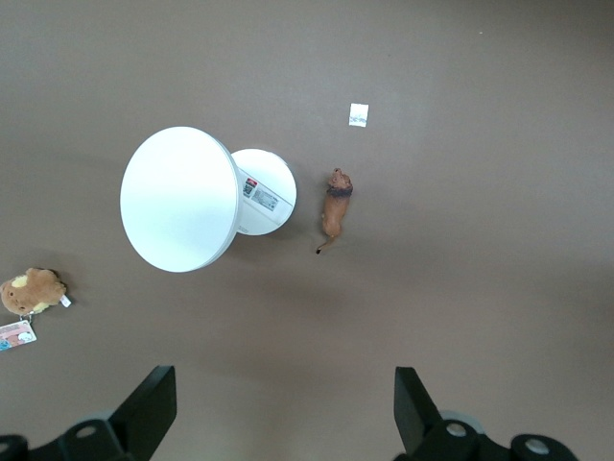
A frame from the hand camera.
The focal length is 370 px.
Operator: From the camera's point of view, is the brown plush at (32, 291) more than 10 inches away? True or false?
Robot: true
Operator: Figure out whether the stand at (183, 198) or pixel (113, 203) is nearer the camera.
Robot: the stand at (183, 198)
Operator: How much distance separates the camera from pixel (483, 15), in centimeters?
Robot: 49.0 centimeters
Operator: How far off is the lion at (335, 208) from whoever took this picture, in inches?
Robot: 19.1 inches
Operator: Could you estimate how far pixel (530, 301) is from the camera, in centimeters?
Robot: 57.2 centimeters
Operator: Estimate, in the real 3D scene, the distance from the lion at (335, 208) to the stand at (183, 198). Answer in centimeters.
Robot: 23.7 centimeters
